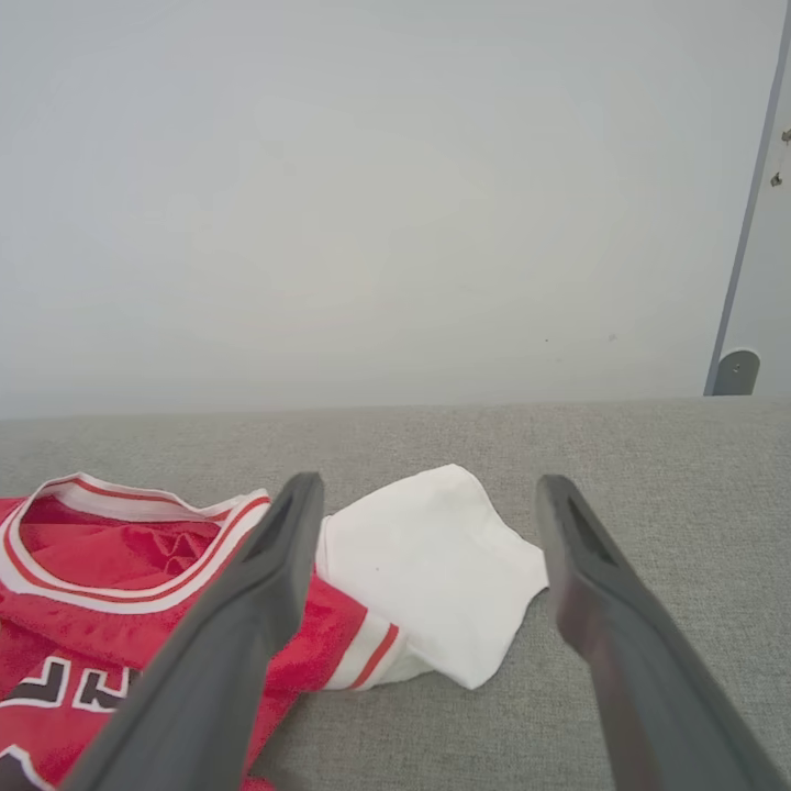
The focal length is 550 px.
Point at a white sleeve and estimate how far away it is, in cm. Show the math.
Location: (421, 553)
Opposite edges: (385, 488), (494, 671)
Apparent size = √((494 - 385)² + (671 - 488)²) = 213 px
Actual size ≈ 9.7 cm
Depth = focal length × actual size / apparent size = 550 × 9.7 / 213 = 25.0 cm
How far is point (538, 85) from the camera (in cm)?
43.0
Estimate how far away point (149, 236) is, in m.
0.541
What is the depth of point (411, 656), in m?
0.230
